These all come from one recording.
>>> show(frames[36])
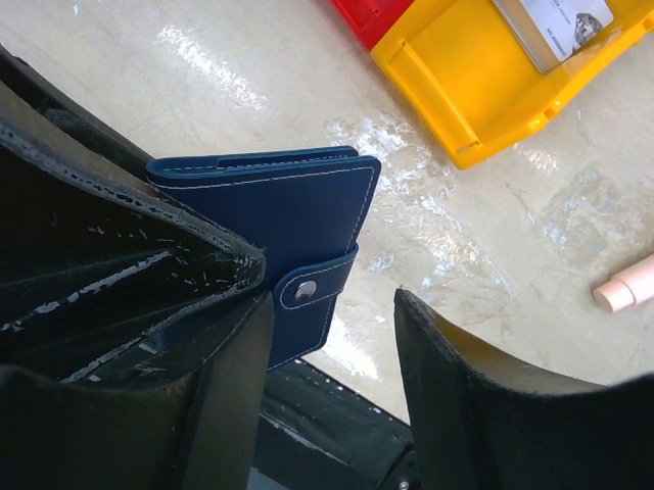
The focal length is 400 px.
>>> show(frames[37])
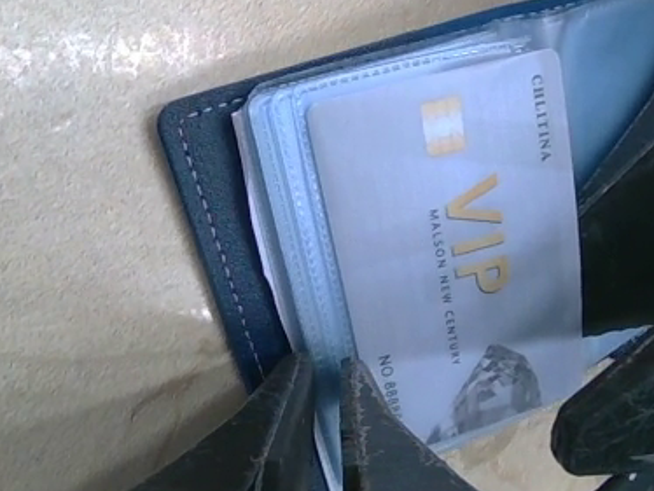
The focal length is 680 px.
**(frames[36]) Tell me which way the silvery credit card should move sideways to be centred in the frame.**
Left

